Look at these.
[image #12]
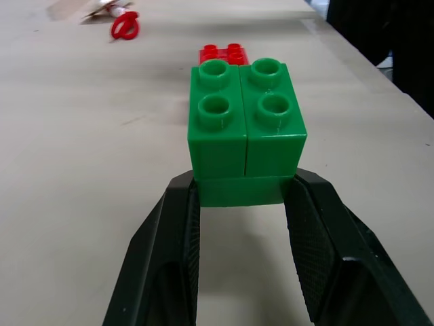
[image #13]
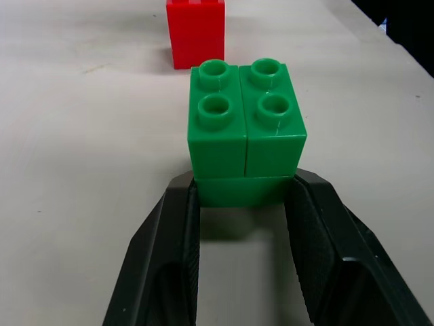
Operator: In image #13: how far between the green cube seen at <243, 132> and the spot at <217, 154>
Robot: roughly 0.4 inches
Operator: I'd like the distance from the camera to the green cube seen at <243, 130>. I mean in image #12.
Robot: roughly 3.0 inches
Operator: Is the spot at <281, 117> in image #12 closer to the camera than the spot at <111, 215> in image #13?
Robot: yes
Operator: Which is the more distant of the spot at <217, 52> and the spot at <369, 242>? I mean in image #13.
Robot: the spot at <217, 52>
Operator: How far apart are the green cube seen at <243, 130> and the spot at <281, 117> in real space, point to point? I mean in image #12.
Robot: roughly 0.4 inches
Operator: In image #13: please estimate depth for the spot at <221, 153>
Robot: roughly 3.1 inches
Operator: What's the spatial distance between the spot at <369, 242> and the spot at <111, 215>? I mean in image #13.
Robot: roughly 3.1 inches
